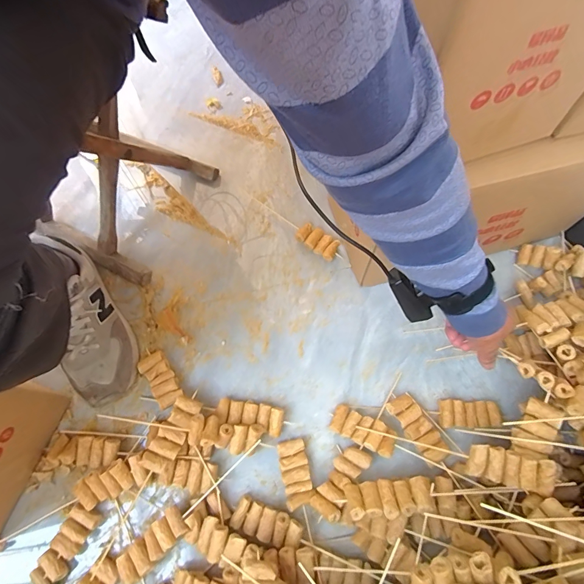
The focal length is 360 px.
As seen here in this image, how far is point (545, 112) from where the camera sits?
0.379 metres

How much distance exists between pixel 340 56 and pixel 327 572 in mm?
525

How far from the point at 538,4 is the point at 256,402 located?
0.514 metres

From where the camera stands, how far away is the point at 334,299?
606 millimetres

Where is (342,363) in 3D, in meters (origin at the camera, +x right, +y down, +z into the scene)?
(0.078, 0.112, 0.562)

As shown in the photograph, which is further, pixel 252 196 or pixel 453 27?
pixel 252 196

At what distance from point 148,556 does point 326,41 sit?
55.2 cm

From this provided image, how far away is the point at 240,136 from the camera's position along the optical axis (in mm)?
745

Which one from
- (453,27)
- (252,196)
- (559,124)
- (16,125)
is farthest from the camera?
(252,196)

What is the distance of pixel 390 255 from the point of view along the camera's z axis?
0.354m

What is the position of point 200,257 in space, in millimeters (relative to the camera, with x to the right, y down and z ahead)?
(-163, -61, 640)

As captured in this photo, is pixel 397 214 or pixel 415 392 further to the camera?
pixel 415 392

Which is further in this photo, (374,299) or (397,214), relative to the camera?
(374,299)

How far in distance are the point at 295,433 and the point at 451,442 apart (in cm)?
21.5

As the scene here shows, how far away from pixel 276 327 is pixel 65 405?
33.3cm

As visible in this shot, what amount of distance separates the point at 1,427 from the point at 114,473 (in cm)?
14.2

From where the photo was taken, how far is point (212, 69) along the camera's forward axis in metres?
0.812

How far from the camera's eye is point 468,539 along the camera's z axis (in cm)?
40.2

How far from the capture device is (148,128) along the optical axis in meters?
0.761

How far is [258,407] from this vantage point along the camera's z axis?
1.700 ft

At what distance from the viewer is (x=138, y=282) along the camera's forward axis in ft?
2.002

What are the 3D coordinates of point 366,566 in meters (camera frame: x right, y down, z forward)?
(0.091, 0.334, 0.440)

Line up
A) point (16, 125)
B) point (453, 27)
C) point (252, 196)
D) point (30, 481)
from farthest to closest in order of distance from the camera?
point (252, 196) > point (30, 481) > point (453, 27) > point (16, 125)
